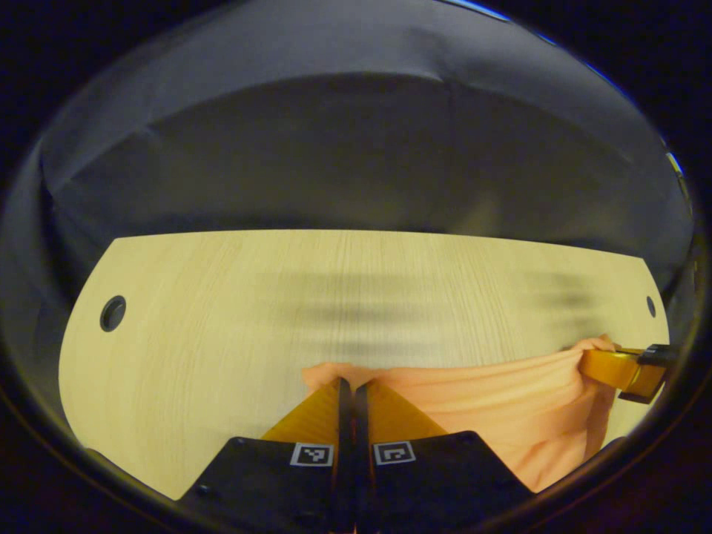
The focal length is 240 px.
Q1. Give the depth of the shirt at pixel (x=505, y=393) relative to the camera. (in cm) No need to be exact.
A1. 15 cm

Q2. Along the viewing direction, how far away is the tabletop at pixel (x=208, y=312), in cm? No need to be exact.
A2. 21 cm

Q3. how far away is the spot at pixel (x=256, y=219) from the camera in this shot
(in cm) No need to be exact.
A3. 30 cm

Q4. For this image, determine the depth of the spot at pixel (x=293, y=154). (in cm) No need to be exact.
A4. 23 cm

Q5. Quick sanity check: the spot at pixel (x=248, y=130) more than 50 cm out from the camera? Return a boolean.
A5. false

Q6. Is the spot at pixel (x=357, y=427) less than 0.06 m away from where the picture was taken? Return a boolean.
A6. false

